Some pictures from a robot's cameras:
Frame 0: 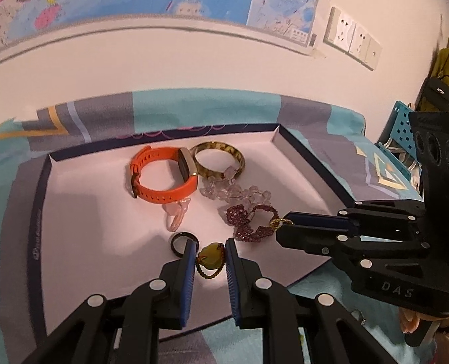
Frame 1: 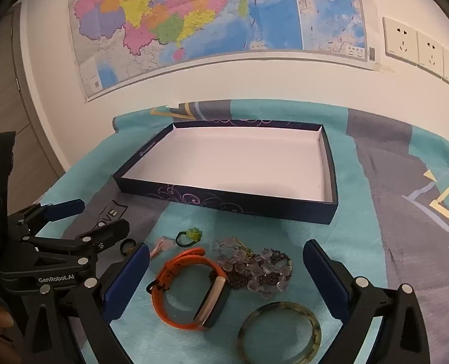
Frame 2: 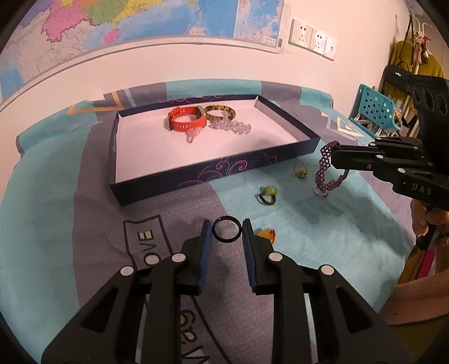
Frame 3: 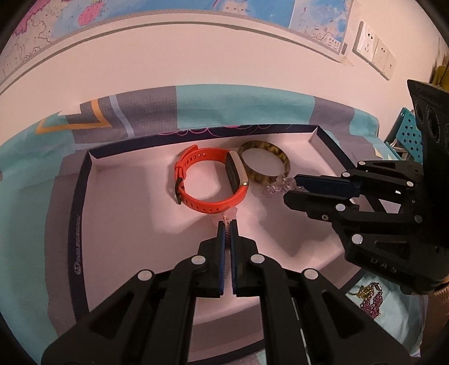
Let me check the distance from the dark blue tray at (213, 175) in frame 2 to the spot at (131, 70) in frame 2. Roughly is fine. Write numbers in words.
thirty-one centimetres
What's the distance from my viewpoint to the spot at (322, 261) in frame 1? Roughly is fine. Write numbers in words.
eight centimetres
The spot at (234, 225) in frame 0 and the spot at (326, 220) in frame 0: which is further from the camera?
the spot at (234, 225) in frame 0
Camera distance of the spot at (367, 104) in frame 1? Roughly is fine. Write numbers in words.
twenty-eight centimetres
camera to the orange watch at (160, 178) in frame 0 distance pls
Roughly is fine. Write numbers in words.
twenty centimetres
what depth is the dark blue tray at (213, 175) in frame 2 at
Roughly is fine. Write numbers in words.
nineteen centimetres
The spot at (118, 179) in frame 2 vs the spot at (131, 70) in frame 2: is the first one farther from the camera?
no
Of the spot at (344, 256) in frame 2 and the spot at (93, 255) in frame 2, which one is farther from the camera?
the spot at (344, 256) in frame 2
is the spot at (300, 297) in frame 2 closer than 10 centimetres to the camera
yes
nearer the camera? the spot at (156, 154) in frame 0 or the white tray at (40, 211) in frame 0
the white tray at (40, 211) in frame 0
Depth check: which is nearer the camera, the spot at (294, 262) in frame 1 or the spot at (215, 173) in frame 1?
the spot at (294, 262) in frame 1
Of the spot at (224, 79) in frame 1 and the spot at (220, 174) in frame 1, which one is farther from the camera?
the spot at (224, 79) in frame 1
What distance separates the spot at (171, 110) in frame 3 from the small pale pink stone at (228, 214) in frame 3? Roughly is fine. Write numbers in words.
sixteen centimetres
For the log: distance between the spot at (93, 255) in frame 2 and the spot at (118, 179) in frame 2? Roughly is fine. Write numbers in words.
nine centimetres
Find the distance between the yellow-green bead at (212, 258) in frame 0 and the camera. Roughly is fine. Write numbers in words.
twelve centimetres
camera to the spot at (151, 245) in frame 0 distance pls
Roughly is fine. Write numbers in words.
fifteen centimetres
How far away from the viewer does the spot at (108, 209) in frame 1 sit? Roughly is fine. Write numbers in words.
twenty-four centimetres
